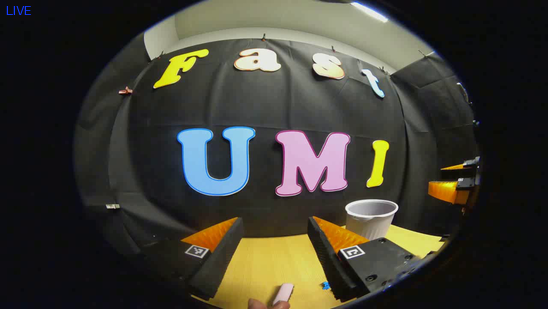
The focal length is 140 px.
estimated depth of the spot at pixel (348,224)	14.7 inches.
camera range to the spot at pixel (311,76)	20.2 inches.
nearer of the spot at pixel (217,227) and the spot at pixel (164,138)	The spot at pixel (217,227).
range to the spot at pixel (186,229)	18.8 inches.
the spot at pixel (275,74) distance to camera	19.4 inches.
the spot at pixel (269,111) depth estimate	19.1 inches.
